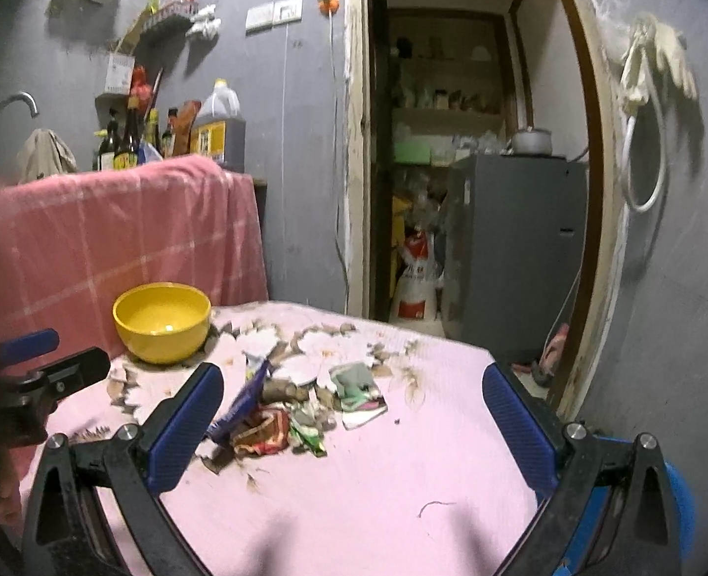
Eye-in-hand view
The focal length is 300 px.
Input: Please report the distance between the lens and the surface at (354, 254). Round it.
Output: 29 inches
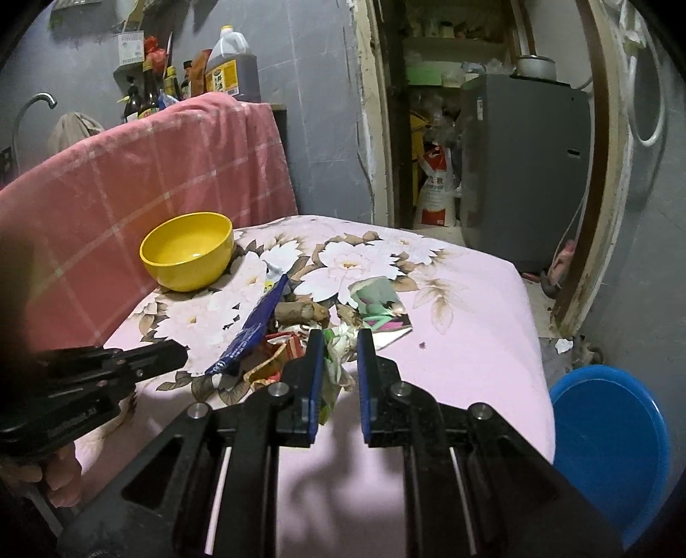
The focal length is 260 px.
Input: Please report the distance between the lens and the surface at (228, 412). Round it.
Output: 3 inches
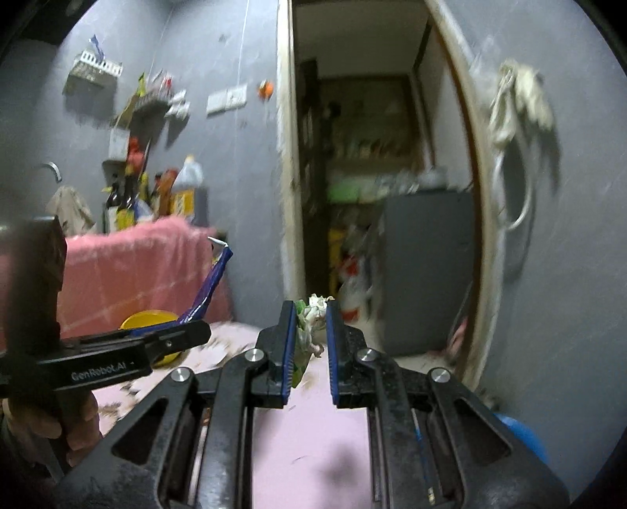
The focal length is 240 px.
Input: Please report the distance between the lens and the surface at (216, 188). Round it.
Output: 32 inches
